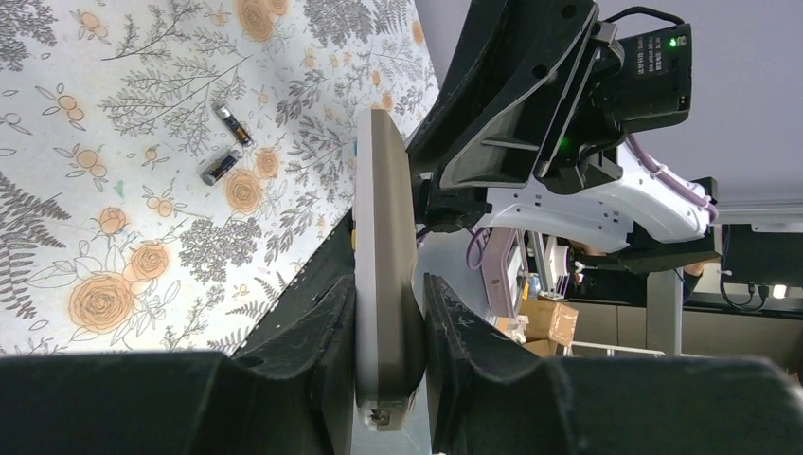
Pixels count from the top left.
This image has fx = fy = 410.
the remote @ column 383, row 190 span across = 18 millimetres
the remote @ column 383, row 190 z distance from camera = 148 millimetres
